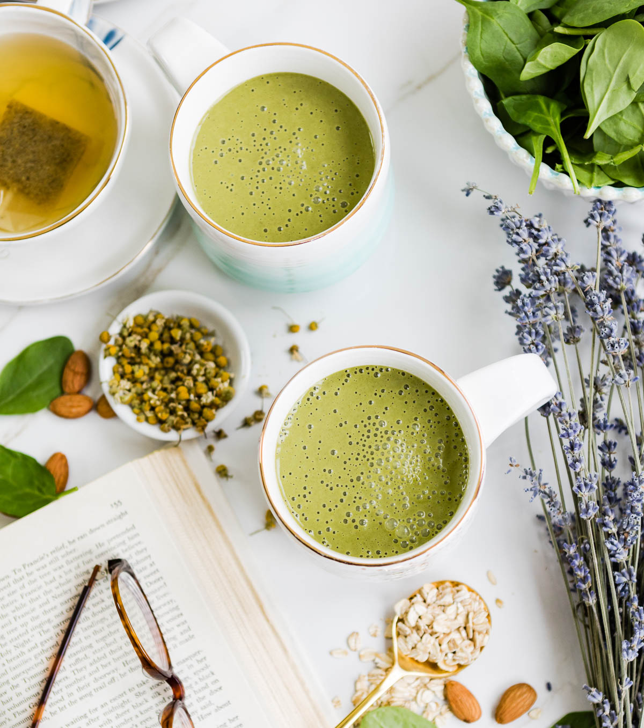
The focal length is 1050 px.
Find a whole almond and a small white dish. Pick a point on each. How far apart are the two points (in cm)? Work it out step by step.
Whole almond: at (75, 373), depth ≈ 51.0 cm
Small white dish: at (209, 320), depth ≈ 51.3 cm
Difference across the image ≈ 6.9 cm
Depth difference = 51.3 - 51.0 = 0.3 cm
Straight-line distance = sqrt(difference across the image^2 + depth difference^2) = sqrt(6.9^2 + 0.3^2) = 6.9 cm
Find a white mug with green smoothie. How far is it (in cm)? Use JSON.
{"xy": [386, 454], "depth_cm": 44.3}
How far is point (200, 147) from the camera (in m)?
0.466
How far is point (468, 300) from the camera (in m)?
0.514
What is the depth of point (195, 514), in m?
0.492
